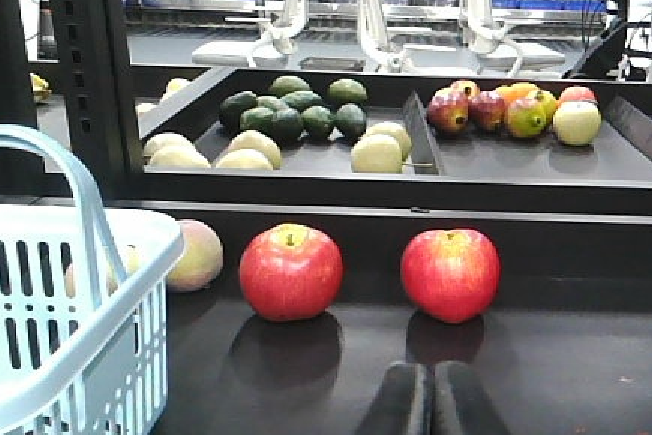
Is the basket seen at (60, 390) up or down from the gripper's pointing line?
Down
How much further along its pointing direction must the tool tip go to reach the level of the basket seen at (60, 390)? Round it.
0.21m
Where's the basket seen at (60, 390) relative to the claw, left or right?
Left
